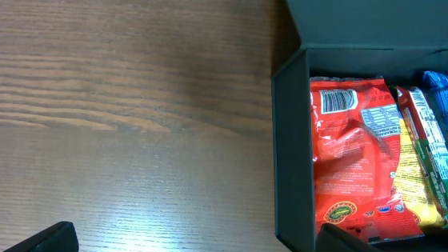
- Along the gripper's axis, how far is the packet at (360, 204) ahead of the jaws? I need it in centimeters. Just the number.
= 11.6
- Measure the sideways offset of the packet at (360, 204) from the jaws. I need it in centimeters.
= 15.1 to the right
